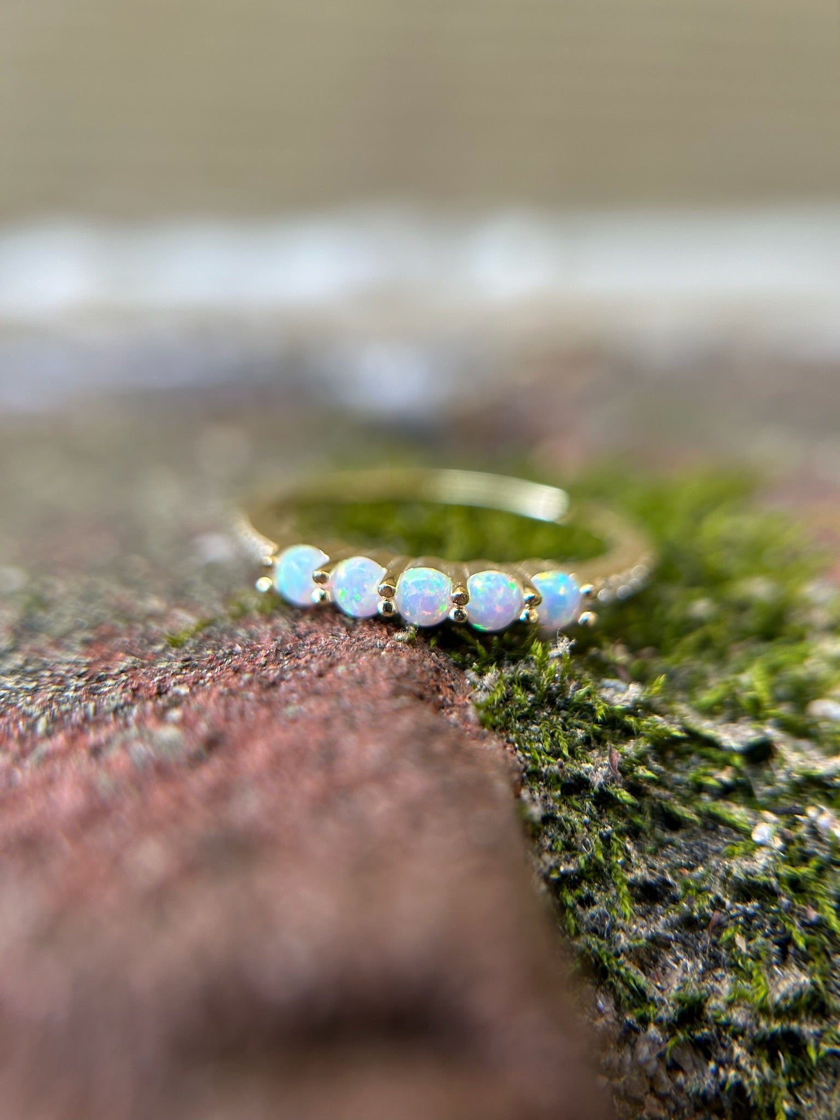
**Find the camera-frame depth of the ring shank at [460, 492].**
about 2.6 in

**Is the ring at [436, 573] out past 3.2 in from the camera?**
no

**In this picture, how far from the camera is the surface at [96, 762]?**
about 1.5 in

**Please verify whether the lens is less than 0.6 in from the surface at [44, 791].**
no

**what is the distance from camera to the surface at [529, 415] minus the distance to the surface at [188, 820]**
about 1.6 in

